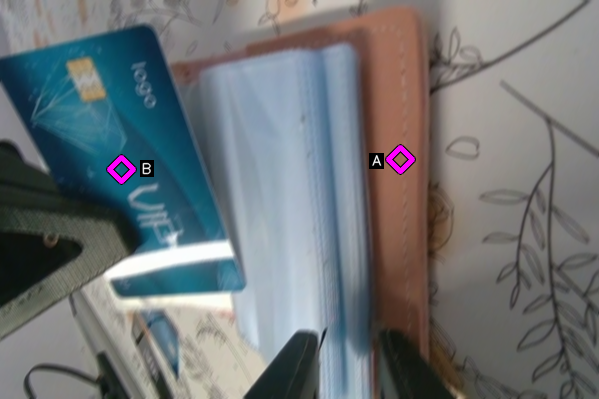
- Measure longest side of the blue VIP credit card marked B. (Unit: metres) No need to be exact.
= 0.08
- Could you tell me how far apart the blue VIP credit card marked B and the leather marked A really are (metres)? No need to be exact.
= 0.09
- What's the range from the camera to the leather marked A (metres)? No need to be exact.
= 0.08
